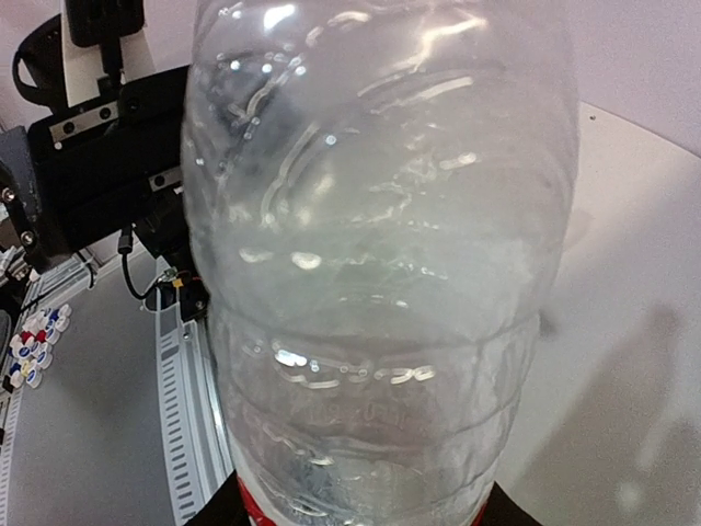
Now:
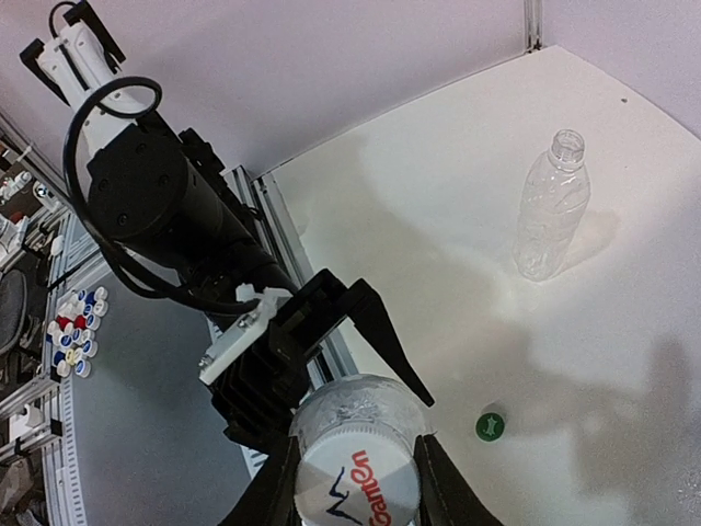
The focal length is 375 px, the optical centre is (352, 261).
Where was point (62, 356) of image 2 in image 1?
[18, 367]
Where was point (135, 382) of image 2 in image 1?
[79, 392]
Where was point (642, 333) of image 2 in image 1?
[632, 321]
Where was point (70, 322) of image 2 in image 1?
[32, 336]
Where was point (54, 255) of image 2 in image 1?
[32, 281]
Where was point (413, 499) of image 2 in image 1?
moved
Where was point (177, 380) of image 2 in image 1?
[118, 389]
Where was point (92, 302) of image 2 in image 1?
[55, 318]
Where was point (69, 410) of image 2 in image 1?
[13, 419]
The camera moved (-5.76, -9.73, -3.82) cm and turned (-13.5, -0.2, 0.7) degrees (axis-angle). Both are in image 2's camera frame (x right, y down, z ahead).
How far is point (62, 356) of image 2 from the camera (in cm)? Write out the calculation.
Match in image 1: (18, 367)
Lens distortion: too large to triangulate
Depth by eye ≈ 55.9 cm
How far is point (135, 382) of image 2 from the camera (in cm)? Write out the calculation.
Match in image 1: (79, 392)
Lens distortion: too large to triangulate
Depth by eye ≈ 49.7 cm
